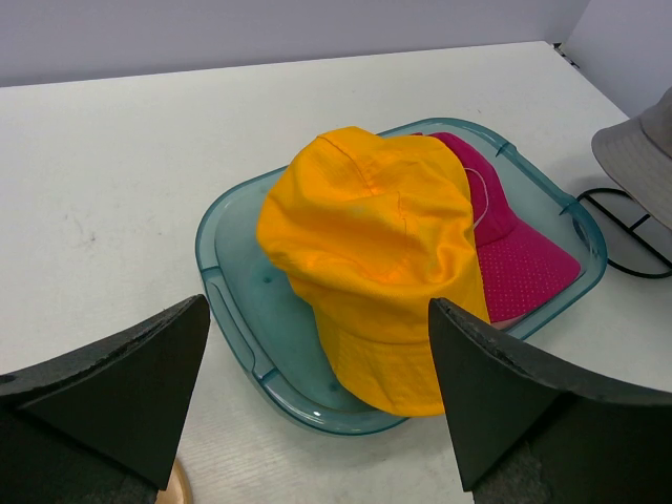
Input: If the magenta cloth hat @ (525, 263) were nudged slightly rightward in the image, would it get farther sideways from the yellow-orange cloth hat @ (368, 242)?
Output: yes
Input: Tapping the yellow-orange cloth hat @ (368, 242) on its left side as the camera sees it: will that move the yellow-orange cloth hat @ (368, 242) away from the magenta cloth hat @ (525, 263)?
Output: no
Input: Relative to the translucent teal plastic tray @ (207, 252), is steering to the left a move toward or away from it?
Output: toward
